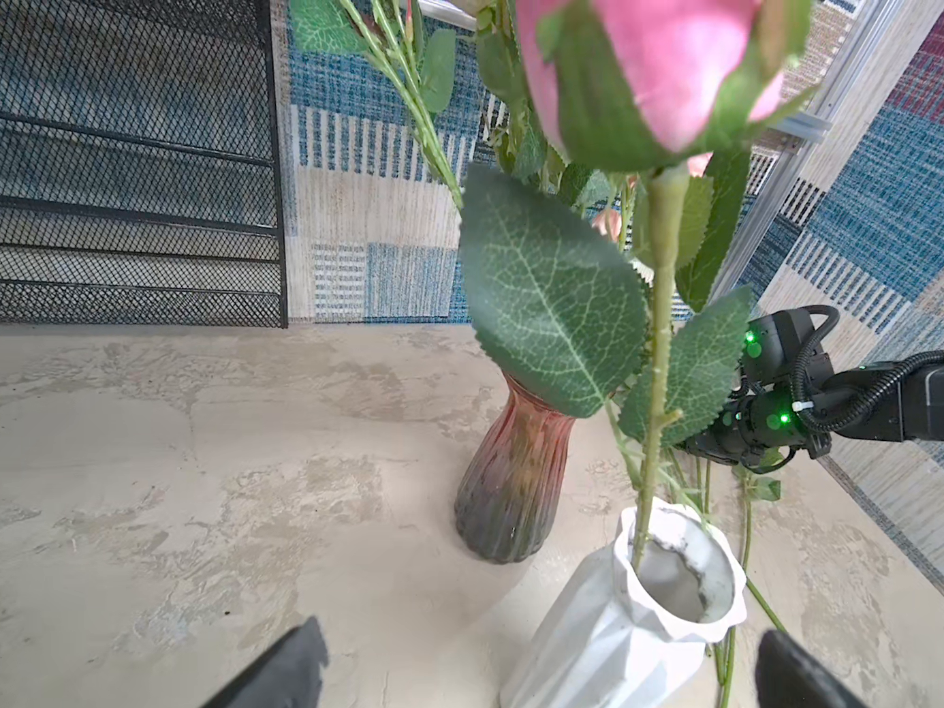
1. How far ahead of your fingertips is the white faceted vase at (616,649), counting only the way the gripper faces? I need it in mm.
Around 91 mm forward.
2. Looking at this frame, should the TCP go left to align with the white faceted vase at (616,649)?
No
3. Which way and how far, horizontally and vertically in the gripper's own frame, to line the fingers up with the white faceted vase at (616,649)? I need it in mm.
You'd move 41 mm right and 123 mm down.
